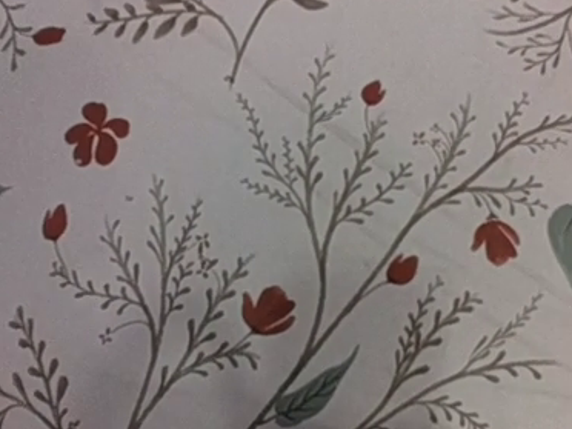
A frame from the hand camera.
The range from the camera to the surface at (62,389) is 4.2 in.
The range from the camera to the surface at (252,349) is 4.3 in.
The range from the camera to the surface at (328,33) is 5.2 in.
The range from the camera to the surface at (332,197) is 4.7 in.
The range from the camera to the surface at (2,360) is 4.3 in.
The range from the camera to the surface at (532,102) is 5.0 in.
